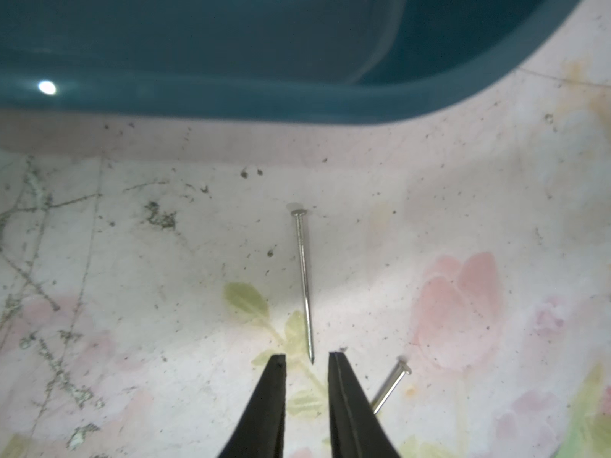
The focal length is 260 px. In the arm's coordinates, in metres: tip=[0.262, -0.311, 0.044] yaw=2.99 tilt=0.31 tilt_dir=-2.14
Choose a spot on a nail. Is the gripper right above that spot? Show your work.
Nail: at (304, 286)
Where the gripper would land: (300, 322)
Gap right in the picture ~ 0.002 m
Gap up in the picture ~ 0.018 m
Picture right, in the arm's axes = (cos(yaw), sin(yaw)) = (cos(2.99), sin(2.99)) = (-0.989, 0.151)
Picture up, in the arm's axes = (-sin(yaw), cos(yaw)) = (-0.151, -0.989)
Move = gap right * picture right + gap up * picture up = 0.002 * (-0.989, 0.151) + 0.018 * (-0.151, -0.989) = (-0.005, -0.017) m
Goal = tip + move = (0.262, -0.311) + (-0.005, -0.017) = (0.257, -0.328) m
Length of the move = sqrt((-0.005)**2 + (-0.017)**2) = 0.018 m
Lined up (within 0.02 m)? 0.018 < 0.02, so yes
